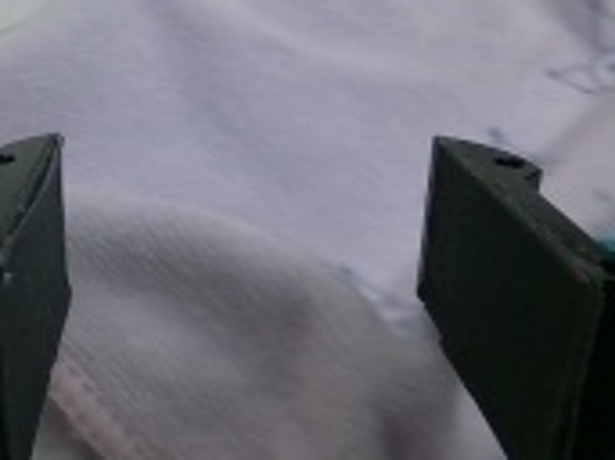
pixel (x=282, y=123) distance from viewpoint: 6.1 inches
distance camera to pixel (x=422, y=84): 6.8 inches
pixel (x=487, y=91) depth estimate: 7.1 inches
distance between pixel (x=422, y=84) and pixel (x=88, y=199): 3.5 inches
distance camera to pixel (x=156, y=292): 4.1 inches
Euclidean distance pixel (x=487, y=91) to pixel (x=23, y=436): 5.3 inches
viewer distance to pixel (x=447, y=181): 4.1 inches
